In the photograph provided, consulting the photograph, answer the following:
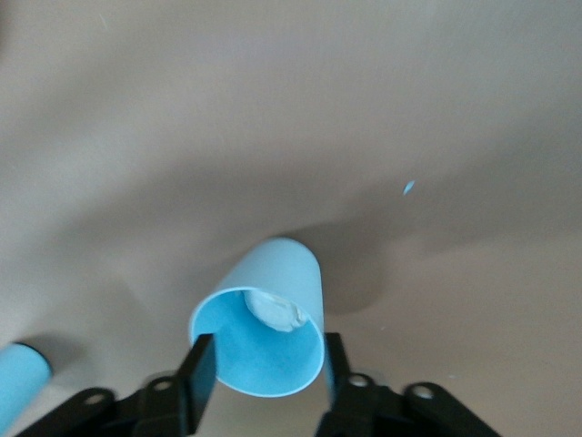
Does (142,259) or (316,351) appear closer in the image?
(316,351)

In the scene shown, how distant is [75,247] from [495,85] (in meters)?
0.309

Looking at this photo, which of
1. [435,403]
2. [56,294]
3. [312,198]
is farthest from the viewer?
[56,294]

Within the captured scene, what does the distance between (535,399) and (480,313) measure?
3.47 inches

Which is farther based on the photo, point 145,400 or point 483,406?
point 483,406

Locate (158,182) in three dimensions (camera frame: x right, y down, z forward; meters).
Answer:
(-0.092, -0.026, 0.240)

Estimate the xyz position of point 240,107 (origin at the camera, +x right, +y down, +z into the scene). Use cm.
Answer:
(-3.2, -6.7, 21.1)

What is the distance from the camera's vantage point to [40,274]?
292 mm

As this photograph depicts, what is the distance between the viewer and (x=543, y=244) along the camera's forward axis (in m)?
0.218

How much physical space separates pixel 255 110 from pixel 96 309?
22.0cm

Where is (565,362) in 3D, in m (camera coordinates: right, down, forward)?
(0.192, 0.101, 0.246)

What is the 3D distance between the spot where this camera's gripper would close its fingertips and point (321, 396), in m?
0.150

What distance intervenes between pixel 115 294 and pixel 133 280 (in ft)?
0.076

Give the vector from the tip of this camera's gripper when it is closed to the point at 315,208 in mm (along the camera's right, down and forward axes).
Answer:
(25, -67, 65)

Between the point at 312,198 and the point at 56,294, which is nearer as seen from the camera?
the point at 312,198

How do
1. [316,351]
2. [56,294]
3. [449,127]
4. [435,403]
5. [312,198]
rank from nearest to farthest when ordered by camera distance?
[435,403], [316,351], [449,127], [312,198], [56,294]

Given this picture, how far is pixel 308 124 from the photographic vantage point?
208 mm

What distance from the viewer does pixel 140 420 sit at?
9.0 centimetres

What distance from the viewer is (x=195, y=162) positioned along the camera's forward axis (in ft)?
0.753

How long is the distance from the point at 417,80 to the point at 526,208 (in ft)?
0.335

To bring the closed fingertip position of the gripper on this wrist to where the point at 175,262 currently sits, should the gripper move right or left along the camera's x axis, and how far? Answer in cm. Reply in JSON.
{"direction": "left", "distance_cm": 7.7}

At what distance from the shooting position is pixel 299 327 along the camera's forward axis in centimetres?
21.8

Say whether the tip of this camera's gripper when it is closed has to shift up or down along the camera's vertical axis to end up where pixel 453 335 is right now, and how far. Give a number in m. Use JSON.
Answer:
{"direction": "down", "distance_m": 0.024}

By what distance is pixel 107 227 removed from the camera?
262 mm

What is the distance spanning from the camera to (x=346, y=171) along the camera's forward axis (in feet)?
0.719

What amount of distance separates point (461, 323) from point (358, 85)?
0.178m

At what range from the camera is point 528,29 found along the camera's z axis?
17.8 centimetres
